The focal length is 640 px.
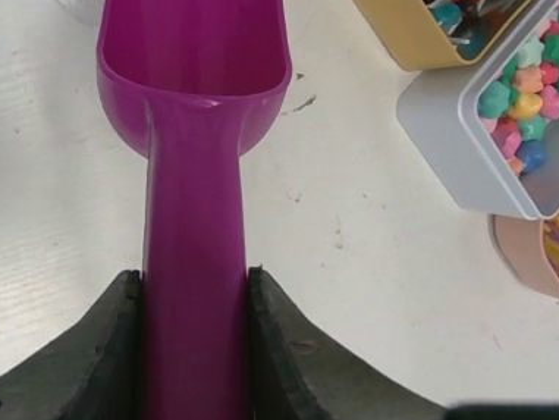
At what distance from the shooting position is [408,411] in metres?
0.073

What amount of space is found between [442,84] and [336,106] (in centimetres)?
6.2

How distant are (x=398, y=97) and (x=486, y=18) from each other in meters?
0.073

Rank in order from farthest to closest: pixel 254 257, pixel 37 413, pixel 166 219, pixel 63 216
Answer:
pixel 254 257 → pixel 63 216 → pixel 166 219 → pixel 37 413

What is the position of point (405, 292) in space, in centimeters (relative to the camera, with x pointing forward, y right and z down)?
(43.0, 8.1, 5.4)

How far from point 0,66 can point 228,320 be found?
22.9cm

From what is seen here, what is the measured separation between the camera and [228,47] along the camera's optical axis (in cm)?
19.1

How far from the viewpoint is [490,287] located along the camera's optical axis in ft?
1.527

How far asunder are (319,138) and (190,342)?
276 millimetres

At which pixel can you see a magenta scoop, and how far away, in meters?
(192, 38), 0.191 meters

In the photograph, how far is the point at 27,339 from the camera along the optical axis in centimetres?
31.3

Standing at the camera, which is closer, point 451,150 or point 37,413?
point 37,413

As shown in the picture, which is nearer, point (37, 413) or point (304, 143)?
point (37, 413)

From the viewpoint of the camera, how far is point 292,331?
4.15 inches

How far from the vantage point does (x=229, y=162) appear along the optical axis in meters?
0.148

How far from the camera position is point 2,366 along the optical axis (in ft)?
1.012

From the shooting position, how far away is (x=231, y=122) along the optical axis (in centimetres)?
15.4

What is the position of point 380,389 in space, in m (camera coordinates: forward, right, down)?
(0.082, 0.012, 0.023)
